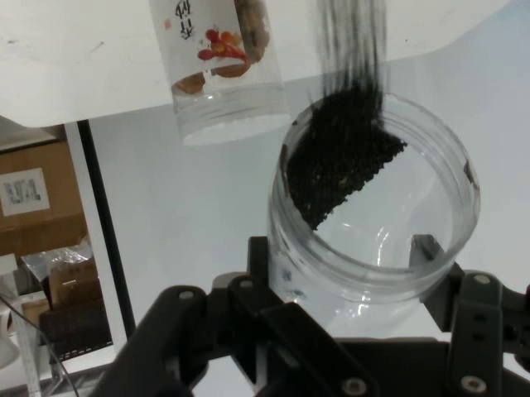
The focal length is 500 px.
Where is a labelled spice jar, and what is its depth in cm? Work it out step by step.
Position in the image: (218, 51)
Endpoints: (167, 75), (275, 52)
Apparent size = √((275 − 167)² + (75 − 52)²) = 110 px
Physical size ≈ 6.1 cm
Depth = focal length × physical size / apparent size = 500 × 6.1 / 110 = 27.7 cm
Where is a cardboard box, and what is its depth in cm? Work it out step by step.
Position in the image: (41, 207)
Endpoints: (24, 150), (45, 250)
Apparent size = √((45 − 24)² + (250 − 150)²) = 102 px
Physical size ≈ 24.3 cm
Depth = focal length × physical size / apparent size = 500 × 24.3 / 102 = 119.1 cm
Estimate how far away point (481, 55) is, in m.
0.944
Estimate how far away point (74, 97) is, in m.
0.569
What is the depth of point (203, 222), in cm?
100.5
